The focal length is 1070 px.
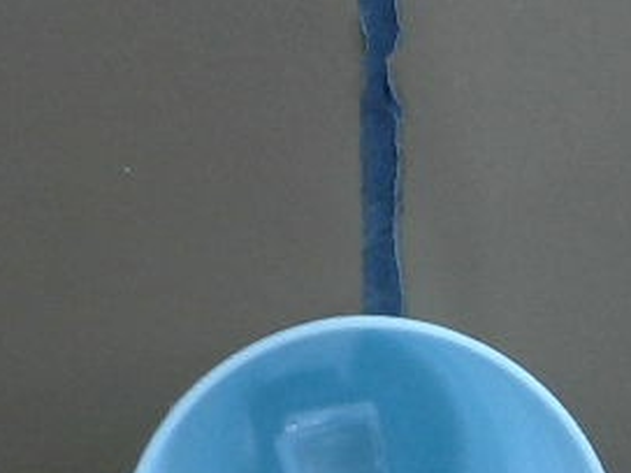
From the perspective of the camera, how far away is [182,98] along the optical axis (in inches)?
9.72

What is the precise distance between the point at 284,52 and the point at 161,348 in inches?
2.92

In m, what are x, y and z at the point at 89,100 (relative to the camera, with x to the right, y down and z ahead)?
(-0.053, -0.032, 0.247)

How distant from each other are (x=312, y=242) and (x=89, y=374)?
60 millimetres

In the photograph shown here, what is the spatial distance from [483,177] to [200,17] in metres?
0.075

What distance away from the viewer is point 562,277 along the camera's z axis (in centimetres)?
24.9

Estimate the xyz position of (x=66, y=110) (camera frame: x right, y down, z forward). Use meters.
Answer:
(-0.058, -0.029, 0.247)

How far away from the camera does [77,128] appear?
247mm

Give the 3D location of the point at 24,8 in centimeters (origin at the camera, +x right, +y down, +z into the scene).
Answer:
(-6.8, -5.3, 24.6)

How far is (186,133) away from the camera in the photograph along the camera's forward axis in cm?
24.7

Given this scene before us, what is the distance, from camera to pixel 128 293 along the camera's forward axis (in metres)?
0.249

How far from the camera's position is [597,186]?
9.77 inches

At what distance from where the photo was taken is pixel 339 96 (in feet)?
0.810

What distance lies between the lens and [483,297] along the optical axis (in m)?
0.249

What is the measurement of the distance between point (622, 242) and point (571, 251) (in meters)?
0.012

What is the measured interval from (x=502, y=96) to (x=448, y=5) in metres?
0.024

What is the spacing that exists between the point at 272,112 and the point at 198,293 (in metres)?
0.045

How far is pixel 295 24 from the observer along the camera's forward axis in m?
0.246
